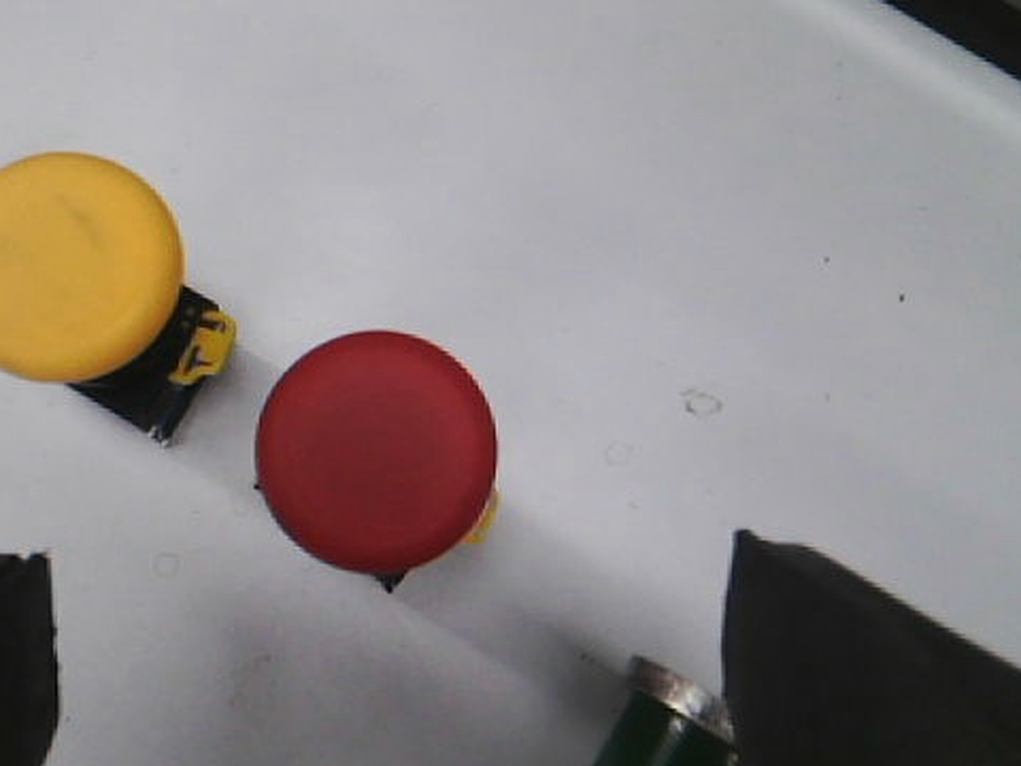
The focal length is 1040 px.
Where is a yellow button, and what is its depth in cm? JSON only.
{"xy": [62, 252], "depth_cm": 16.7}
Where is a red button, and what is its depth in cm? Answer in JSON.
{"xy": [375, 443], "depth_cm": 16.2}
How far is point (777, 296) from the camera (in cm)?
25.0
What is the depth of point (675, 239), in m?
0.252
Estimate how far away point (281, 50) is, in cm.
25.8
